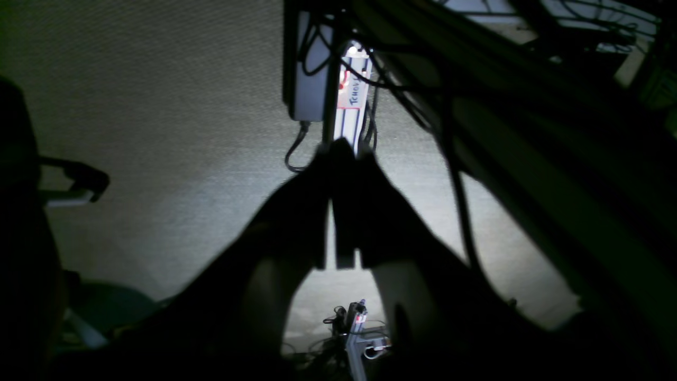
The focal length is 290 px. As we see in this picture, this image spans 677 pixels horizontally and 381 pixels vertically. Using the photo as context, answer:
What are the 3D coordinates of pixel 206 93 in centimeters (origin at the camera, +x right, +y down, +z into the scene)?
(-28.5, -20.7, 59.1)

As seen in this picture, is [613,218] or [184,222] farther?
[184,222]

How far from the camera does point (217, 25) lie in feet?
1.700

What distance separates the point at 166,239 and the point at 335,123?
2.079 feet

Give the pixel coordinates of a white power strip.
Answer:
(353,79)

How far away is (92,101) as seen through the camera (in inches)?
22.24

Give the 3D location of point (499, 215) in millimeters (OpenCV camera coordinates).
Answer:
(587, 81, 1083)

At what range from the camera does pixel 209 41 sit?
531mm

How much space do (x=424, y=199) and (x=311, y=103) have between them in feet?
1.753

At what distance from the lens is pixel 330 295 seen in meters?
1.313

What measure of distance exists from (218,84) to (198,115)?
8.7 cm

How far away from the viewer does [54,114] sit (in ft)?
1.857

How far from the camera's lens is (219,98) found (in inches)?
23.70

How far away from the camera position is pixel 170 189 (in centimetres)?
73.1

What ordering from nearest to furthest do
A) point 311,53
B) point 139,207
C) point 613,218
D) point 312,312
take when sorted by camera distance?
point 613,218, point 311,53, point 139,207, point 312,312

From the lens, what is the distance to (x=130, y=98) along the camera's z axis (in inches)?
22.54

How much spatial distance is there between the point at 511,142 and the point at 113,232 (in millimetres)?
984

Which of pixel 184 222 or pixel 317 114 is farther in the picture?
pixel 184 222
